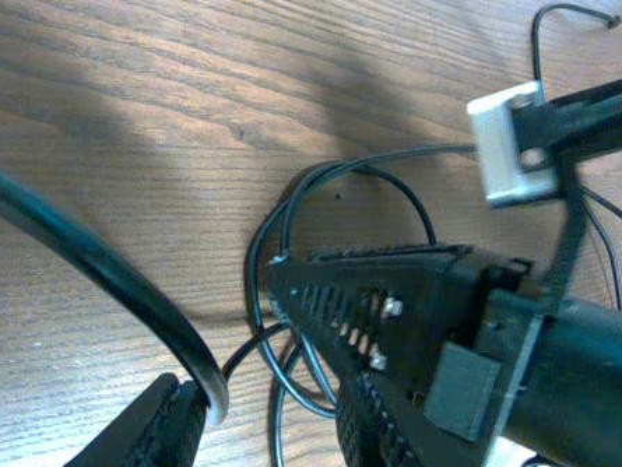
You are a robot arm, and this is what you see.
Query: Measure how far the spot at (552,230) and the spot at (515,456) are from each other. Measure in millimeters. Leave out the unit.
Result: 186
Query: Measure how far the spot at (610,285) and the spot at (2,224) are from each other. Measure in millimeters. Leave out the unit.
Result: 484
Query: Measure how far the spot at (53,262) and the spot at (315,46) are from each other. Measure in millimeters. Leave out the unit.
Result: 190
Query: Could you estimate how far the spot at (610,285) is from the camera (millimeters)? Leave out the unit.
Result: 441
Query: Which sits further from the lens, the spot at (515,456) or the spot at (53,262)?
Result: spot at (515,456)
